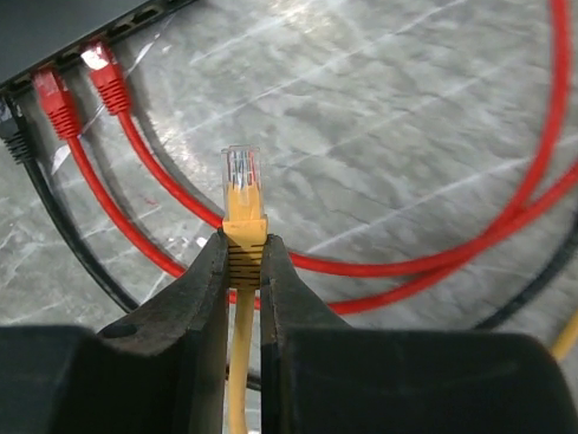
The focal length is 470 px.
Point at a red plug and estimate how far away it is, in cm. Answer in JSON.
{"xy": [105, 72], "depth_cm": 21.5}
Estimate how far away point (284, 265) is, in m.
0.11
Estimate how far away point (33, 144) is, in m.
0.24
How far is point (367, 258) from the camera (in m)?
0.22
